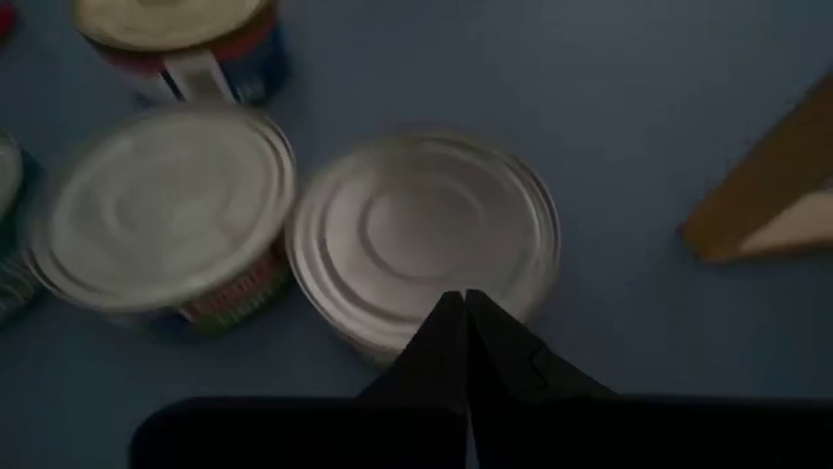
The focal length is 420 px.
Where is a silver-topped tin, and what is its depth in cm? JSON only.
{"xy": [160, 214], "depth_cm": 13.3}
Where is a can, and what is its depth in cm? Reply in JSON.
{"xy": [426, 220], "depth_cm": 13.0}
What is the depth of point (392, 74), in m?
0.219
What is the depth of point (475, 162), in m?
0.136
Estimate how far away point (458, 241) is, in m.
0.127
